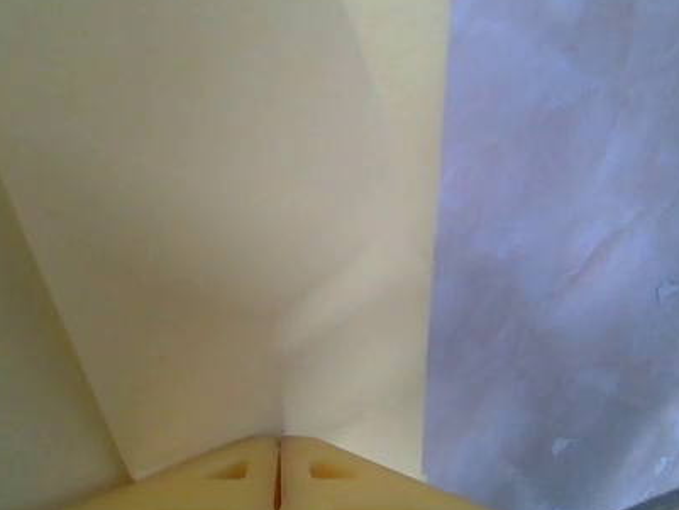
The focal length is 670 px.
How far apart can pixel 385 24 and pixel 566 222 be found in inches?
2.63

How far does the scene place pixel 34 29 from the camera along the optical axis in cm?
5.6

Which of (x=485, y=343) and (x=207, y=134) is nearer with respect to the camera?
(x=207, y=134)

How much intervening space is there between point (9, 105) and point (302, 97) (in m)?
0.04

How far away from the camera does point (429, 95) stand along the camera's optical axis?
96mm

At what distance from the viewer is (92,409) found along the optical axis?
72mm

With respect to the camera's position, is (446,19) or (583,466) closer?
(446,19)

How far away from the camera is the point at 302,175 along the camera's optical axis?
0.274 ft

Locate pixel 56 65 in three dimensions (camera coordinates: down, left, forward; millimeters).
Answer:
(-18, 26, 58)

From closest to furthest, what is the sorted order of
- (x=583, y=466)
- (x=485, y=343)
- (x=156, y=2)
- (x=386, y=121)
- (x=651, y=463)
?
(x=156, y=2)
(x=386, y=121)
(x=485, y=343)
(x=583, y=466)
(x=651, y=463)

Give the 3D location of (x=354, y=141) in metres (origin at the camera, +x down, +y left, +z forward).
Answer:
(-0.015, -0.002, 0.088)

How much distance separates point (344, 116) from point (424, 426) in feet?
0.20

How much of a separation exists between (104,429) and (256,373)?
0.02 meters

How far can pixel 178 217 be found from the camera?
0.07 m

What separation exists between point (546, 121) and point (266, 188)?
6.1cm

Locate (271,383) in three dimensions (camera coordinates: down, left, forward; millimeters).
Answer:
(17, 9, 89)

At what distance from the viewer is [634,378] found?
186 millimetres

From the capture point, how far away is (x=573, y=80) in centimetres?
12.2

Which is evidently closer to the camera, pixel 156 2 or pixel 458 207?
pixel 156 2

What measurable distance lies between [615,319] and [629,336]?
1.2 cm

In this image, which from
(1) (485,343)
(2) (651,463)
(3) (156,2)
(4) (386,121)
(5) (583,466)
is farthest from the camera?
(2) (651,463)

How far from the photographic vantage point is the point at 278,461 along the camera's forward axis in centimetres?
8.3

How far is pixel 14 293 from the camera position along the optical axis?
0.06 m
